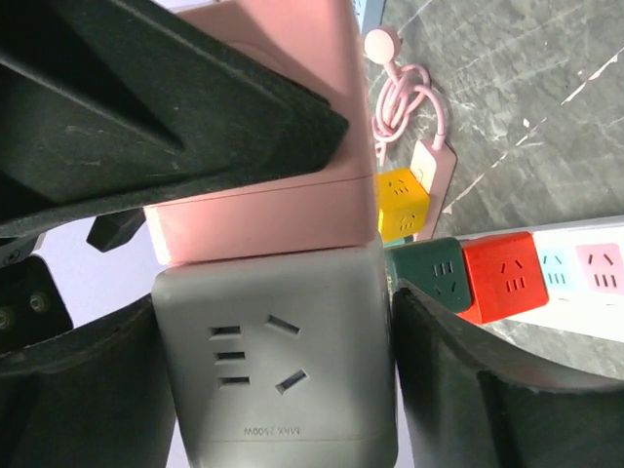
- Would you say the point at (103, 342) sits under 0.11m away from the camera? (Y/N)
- Y
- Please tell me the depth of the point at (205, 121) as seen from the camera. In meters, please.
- ~0.090m
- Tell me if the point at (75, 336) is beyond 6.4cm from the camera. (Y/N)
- Y
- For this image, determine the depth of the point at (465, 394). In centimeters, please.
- ~7.4cm
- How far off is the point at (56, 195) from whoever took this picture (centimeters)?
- ~9.8cm
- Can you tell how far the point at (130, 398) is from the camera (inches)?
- ~3.5in
